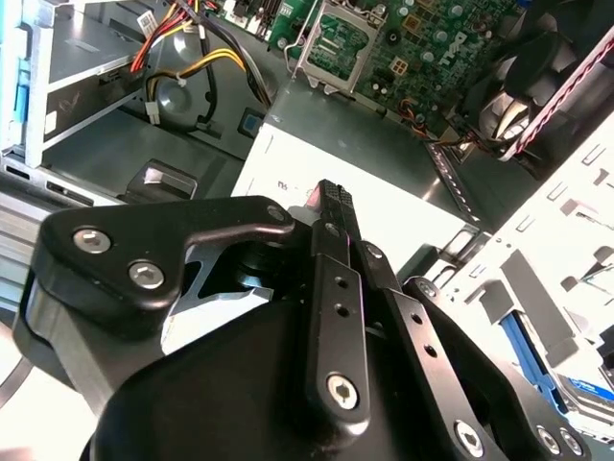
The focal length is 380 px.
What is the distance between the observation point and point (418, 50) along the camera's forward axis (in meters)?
0.293

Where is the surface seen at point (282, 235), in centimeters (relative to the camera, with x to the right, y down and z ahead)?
(-0.6, 0.2, 11.0)

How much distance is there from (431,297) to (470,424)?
0.052 metres

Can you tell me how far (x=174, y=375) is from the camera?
0.062 m

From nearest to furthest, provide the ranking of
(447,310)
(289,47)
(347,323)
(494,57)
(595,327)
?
(347,323), (447,310), (494,57), (289,47), (595,327)

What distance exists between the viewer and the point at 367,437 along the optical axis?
0.215ft

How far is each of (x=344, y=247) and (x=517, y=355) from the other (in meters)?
0.352

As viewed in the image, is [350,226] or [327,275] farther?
[350,226]

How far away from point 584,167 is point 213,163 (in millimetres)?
268

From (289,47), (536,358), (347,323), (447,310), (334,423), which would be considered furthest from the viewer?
(536,358)

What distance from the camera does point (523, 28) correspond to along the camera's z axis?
0.764 ft

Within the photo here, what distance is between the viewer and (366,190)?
21.1 centimetres

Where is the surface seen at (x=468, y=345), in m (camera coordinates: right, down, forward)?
(0.043, 0.031, 0.100)

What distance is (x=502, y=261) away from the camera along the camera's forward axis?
214mm

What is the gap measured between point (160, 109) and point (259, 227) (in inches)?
11.08

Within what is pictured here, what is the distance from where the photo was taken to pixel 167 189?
0.223 m

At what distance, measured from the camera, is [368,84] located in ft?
1.007

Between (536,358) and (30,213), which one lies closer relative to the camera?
(30,213)

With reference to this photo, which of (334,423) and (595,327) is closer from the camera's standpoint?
(334,423)

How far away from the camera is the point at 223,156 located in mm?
356

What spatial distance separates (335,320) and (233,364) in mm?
23

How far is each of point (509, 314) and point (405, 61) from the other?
0.287 metres

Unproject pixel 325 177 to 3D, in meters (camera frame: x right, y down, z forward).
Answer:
(0.011, -0.028, 0.208)
